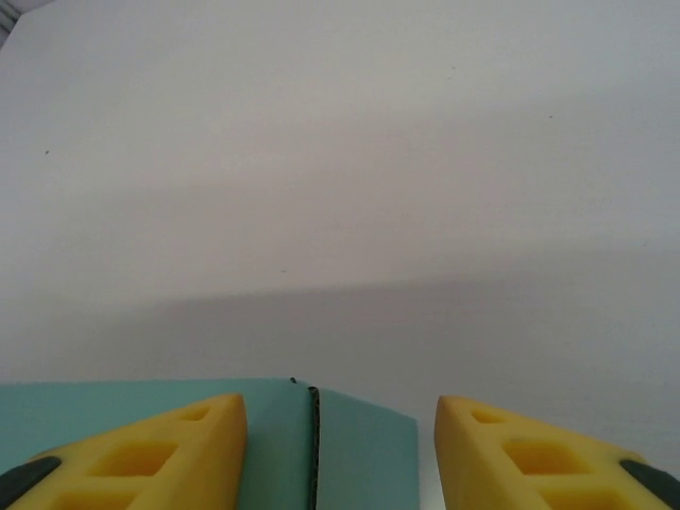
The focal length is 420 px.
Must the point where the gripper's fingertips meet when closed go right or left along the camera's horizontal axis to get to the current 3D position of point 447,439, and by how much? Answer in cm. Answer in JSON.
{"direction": "right", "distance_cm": 2.1}

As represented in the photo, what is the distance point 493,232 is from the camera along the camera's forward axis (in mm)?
200

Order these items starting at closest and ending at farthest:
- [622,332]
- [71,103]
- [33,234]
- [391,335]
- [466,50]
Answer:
[622,332] < [391,335] < [466,50] < [33,234] < [71,103]

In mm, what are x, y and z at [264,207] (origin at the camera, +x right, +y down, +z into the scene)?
(-50, -30, 266)

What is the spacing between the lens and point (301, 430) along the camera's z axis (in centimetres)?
8.8

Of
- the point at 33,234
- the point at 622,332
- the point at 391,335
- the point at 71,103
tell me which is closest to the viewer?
the point at 622,332

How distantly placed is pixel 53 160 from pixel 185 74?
0.533ft

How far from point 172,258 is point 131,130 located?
161 millimetres

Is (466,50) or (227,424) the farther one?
(466,50)

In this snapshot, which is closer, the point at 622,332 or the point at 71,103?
the point at 622,332

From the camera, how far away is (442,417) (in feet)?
0.296

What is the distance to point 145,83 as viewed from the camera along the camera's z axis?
1.281 feet

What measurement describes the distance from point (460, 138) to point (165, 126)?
0.249 metres

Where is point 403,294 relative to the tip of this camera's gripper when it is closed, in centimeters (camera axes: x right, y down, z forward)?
(2.9, -1.6, 11.2)

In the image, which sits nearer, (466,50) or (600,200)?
(600,200)

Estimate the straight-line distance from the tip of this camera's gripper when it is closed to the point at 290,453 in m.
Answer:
0.016

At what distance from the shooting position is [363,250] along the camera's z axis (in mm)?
225

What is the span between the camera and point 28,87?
1.642 ft

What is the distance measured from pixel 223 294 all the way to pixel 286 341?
56 millimetres

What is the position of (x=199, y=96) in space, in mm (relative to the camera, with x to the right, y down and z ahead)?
(-119, -132, 345)

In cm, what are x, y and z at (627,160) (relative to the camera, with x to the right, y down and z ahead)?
(13.1, -4.3, 18.8)

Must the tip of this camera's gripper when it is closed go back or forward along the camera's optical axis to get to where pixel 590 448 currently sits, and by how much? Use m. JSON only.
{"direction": "back", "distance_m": 0.026}

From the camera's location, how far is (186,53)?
0.381 meters

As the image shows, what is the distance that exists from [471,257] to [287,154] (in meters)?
0.142

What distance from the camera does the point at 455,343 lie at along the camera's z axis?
186 mm

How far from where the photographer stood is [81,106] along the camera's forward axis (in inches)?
16.67

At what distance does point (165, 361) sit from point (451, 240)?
18.0cm
